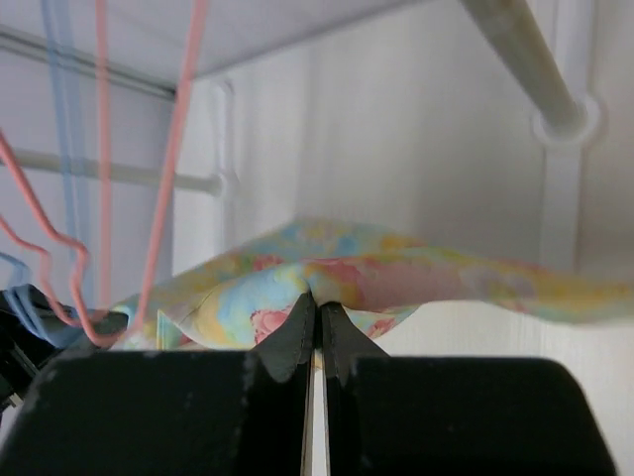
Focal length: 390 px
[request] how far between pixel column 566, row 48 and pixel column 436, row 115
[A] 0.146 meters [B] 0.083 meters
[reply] A
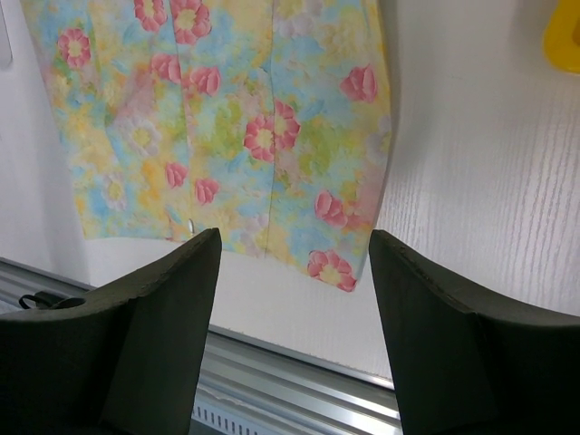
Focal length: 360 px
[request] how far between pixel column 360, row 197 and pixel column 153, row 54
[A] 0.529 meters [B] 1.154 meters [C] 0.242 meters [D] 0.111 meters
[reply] C
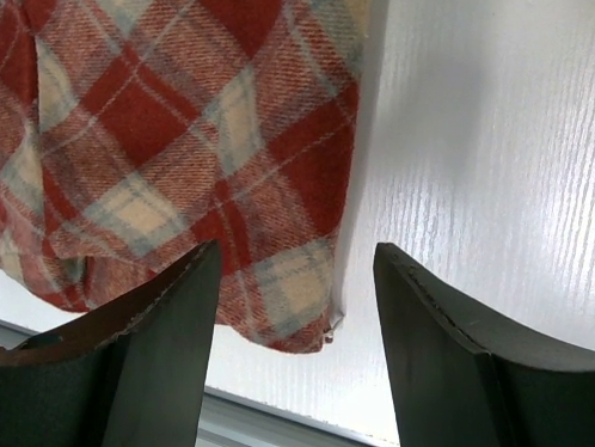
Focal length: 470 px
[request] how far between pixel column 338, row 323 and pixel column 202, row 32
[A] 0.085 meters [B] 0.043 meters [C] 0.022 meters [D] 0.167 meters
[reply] D
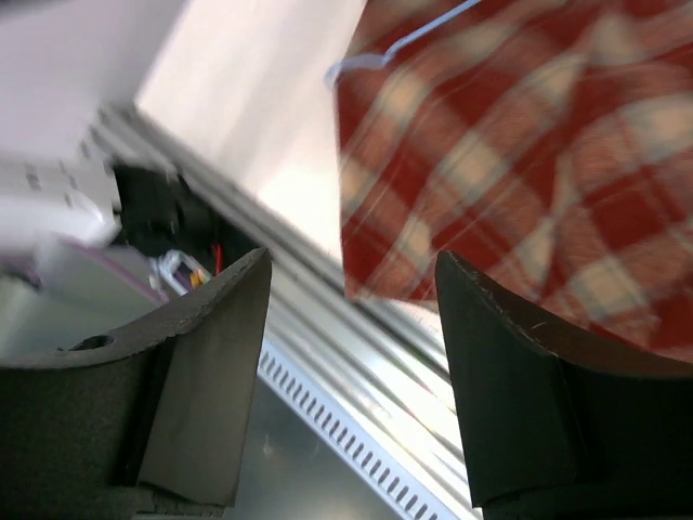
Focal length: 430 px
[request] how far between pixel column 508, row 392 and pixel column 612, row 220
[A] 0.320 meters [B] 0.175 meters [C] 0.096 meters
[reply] A
